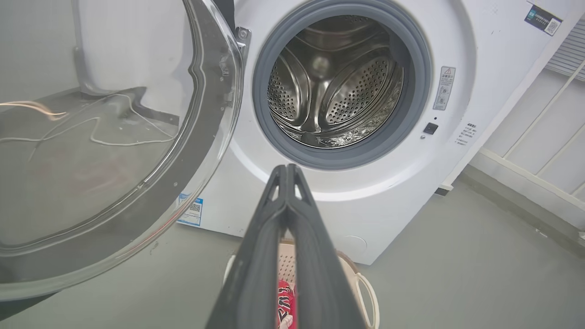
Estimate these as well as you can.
In camera coordinates, the point at x=451, y=303 has a depth of 711 mm.
In the comparison between the point at x=397, y=168 and the point at x=413, y=22, the closer to the camera is the point at x=413, y=22.
Seen from the camera, the point at x=218, y=202 lies at a depth of 581 mm.
In terms of distance to the camera, between the point at x=460, y=103 and the point at x=449, y=258 the larger belongs to the point at x=449, y=258.
The depth at the point at x=300, y=105 is 845 mm.
